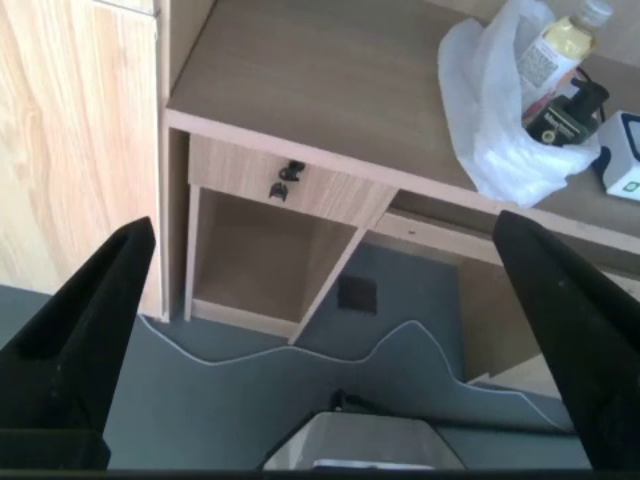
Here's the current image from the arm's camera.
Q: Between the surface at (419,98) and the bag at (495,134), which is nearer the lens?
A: the bag at (495,134)
